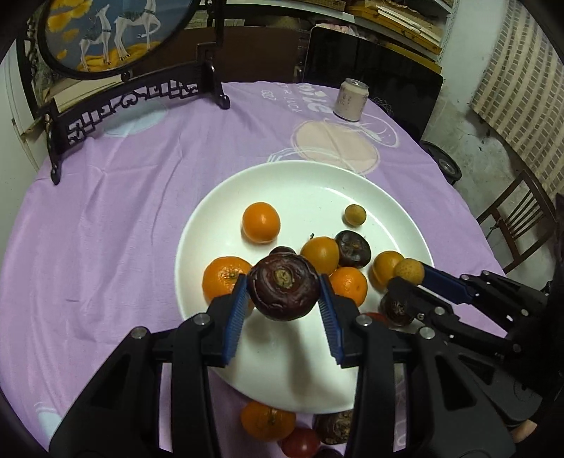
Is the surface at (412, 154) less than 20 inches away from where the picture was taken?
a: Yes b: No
a
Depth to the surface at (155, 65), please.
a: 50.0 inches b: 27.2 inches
b
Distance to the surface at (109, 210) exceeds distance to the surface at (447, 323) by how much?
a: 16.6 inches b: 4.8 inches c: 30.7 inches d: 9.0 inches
b
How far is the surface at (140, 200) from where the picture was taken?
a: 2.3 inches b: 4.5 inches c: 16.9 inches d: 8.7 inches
d
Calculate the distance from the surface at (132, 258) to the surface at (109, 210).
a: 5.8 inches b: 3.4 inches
b
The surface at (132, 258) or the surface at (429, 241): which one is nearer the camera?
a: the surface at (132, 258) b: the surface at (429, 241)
a
